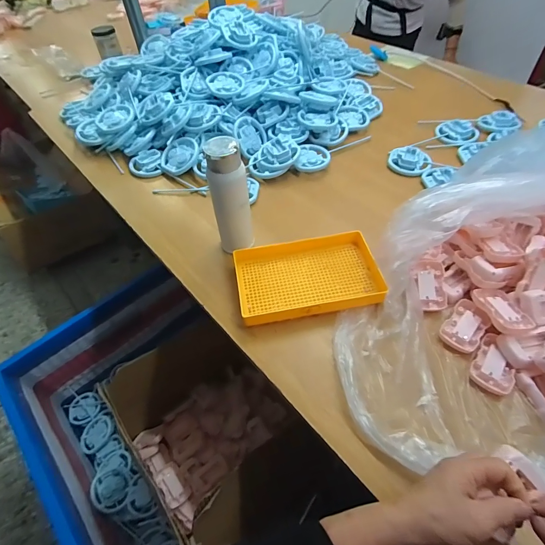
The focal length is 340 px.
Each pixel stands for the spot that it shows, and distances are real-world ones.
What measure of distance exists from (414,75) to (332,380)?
1211 mm

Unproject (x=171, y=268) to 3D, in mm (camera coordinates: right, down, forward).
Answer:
(-196, -7, 655)

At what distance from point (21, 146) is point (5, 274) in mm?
772

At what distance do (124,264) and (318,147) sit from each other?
1.531 metres

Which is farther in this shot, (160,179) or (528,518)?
(160,179)

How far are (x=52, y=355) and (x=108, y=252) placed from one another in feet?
3.340

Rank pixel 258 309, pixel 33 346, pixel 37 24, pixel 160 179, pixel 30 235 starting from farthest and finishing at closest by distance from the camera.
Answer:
pixel 37 24
pixel 30 235
pixel 33 346
pixel 160 179
pixel 258 309

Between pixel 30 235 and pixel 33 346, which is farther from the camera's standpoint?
pixel 30 235

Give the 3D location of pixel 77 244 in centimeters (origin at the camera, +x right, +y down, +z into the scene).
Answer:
(-103.6, -14.9, 179.7)

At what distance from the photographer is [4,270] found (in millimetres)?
1742

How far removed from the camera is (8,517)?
3.680 feet

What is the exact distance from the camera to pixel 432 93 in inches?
44.87

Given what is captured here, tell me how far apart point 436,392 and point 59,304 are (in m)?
1.698

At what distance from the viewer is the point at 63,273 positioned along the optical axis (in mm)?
1735

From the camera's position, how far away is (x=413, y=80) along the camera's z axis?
1.213 metres

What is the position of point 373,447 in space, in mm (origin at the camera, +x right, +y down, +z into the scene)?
(134, 232, 448)

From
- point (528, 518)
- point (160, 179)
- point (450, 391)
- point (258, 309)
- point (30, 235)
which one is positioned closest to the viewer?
point (528, 518)

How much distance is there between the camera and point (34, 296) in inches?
64.35

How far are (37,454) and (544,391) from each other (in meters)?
1.027

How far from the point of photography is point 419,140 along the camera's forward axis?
3.161ft

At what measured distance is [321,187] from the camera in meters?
0.815

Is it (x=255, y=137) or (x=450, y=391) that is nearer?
(x=450, y=391)

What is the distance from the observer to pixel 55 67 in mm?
1367
